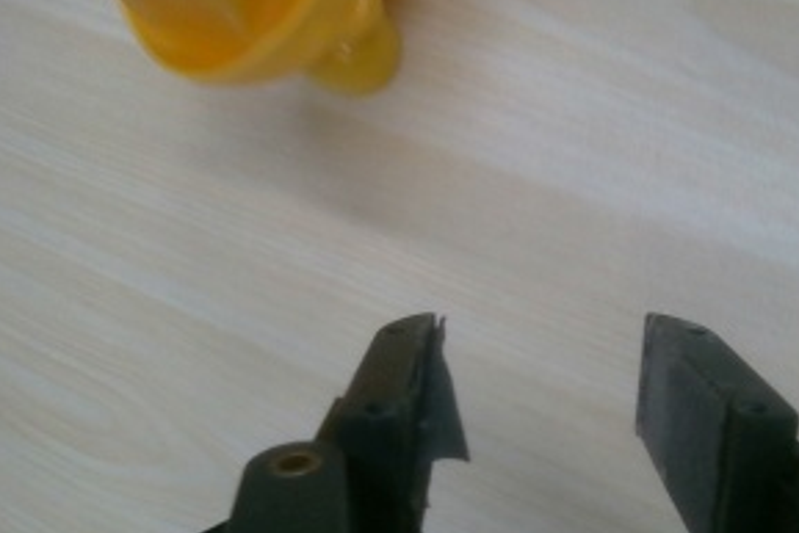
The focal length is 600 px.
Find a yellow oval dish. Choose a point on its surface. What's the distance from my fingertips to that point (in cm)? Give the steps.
Where the fingertips would meet: pixel (533, 355), depth ≈ 11.2 cm
Yellow oval dish: pixel (228, 37), depth ≈ 14.8 cm
Forward = object depth − fingertip depth = 14.8 − 11.2 = 3.6 cm
Right of the fingertips ≈ -7.3 cm
Down from the fingertips ≈ -7.7 cm
Straight-line distance = √(forward² + right² + down²) = √(3.6² + (-7.3)² + (-7.7)²) = 11.2 cm
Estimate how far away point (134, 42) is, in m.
0.210
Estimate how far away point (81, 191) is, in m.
0.213
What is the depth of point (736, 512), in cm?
7.4
